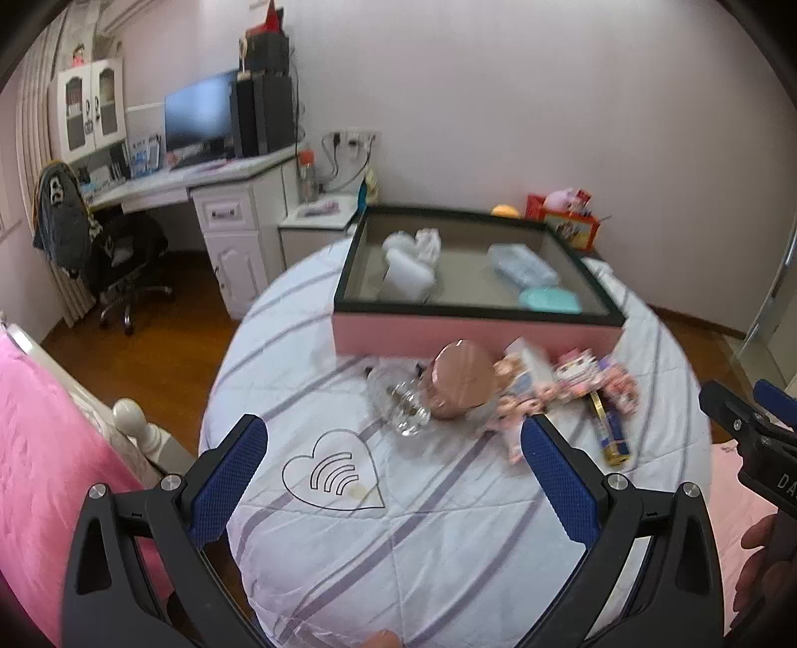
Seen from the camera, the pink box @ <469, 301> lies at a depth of 33.3 centimetres.
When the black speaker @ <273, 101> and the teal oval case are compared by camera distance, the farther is the black speaker.
